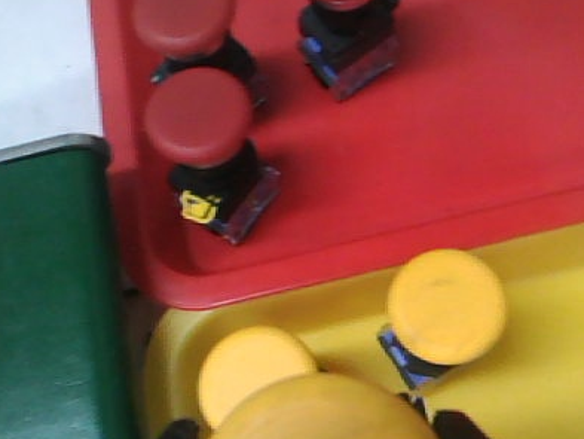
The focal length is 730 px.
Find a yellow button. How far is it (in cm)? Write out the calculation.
Location: (446, 311)
Opposite edges: (428, 252), (464, 360)
Span in pixels = √((464 − 428)² + (360 − 252)²) = 114 px
Physical span ≈ 3.7 cm
Depth = focal length × physical span / span in pixels = 730 × 3.7 / 114 = 23.7 cm
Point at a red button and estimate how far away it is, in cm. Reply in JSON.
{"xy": [183, 15], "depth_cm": 27.6}
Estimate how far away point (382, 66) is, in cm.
33.8
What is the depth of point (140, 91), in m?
0.331
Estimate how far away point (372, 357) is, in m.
0.302
